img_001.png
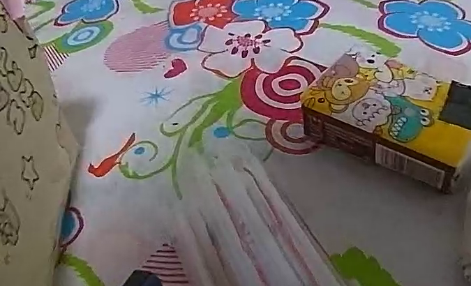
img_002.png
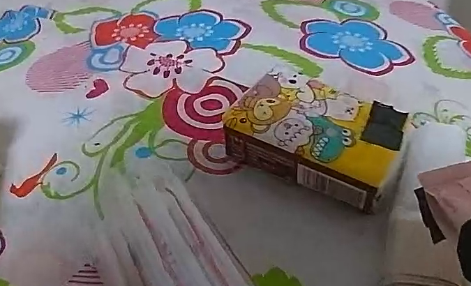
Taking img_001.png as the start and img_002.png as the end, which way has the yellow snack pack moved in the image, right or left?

left

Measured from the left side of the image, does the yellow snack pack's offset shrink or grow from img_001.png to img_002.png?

shrink

